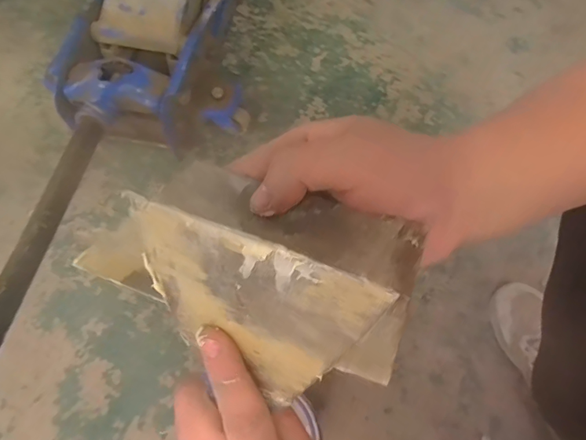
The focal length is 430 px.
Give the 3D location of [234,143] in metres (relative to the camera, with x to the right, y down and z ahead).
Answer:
(-0.106, -0.139, 0.774)

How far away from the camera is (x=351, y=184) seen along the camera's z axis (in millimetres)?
196

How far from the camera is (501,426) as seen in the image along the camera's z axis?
2.190 ft

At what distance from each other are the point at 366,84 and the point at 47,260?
2.131 ft

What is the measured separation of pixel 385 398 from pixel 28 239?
550 mm

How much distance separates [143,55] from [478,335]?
71.0cm

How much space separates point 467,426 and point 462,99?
599 millimetres

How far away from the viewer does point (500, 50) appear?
89.9 cm

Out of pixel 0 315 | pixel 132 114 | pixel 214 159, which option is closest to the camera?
pixel 0 315

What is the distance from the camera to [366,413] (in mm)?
669

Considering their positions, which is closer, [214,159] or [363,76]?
[214,159]

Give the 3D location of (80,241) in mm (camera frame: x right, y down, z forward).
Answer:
(-357, 36, 721)

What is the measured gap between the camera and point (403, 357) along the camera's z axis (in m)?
0.696

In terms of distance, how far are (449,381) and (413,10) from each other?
2.435 ft

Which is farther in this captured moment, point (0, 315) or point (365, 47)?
point (365, 47)

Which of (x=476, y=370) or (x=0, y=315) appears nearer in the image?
(x=0, y=315)

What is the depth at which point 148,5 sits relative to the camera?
0.671 metres

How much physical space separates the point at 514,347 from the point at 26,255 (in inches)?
27.19

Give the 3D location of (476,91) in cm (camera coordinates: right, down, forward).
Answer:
(37.2, -26.1, 86.8)

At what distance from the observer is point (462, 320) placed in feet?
2.348

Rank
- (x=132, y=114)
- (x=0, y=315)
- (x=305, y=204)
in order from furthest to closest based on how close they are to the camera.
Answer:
1. (x=132, y=114)
2. (x=0, y=315)
3. (x=305, y=204)

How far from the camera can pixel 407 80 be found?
85.3cm

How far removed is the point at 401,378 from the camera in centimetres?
68.7
